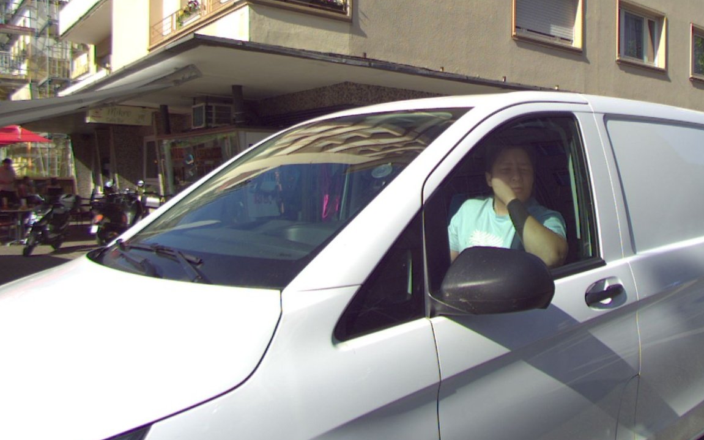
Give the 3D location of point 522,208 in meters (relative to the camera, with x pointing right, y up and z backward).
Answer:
(0.70, 0.05, -2.43)

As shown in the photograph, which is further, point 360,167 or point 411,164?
point 411,164

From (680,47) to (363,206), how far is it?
1485 centimetres

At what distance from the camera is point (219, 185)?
254cm

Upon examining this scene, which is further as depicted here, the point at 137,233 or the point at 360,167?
the point at 137,233

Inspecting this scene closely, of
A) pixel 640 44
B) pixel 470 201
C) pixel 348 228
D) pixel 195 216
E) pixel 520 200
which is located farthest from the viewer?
pixel 640 44

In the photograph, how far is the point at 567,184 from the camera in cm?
243

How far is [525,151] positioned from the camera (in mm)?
2427

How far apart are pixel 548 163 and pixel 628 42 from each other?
543 inches

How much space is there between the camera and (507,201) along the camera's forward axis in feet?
7.80

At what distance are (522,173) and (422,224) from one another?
2.70 feet

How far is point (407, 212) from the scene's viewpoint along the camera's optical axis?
3.10 meters

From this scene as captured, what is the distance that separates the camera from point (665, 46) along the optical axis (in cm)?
1460

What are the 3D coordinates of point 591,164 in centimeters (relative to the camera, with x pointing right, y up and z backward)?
(93, 21, -228)

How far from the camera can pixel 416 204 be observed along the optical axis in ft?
10.2

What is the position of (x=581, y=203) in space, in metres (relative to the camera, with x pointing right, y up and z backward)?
(0.92, 0.06, -2.36)

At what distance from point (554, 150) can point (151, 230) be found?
170 cm

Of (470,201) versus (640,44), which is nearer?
(470,201)

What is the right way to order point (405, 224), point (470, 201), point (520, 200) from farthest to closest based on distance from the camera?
point (405, 224)
point (470, 201)
point (520, 200)

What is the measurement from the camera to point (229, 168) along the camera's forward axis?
9.66ft

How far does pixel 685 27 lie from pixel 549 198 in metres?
15.5

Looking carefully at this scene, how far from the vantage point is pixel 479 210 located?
8.35ft

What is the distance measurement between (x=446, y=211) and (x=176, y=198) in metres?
1.28
